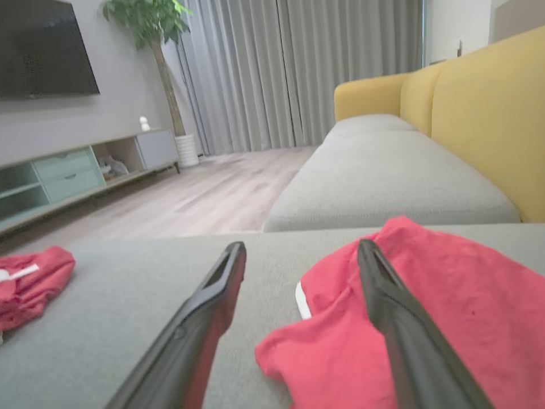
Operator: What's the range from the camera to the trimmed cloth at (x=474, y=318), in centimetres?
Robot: I'd say 16.2cm.
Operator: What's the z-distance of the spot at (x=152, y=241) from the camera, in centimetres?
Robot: The camera is 52.3cm from the spot at (x=152, y=241).
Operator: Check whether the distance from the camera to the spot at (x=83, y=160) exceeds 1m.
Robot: Yes.
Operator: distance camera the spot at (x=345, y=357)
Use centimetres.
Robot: Looks like 18.1cm.
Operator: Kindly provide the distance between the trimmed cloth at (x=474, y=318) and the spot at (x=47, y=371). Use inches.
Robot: Roughly 14.3in in a straight line.
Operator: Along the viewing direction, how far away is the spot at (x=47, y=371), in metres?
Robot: Close to 0.260m.
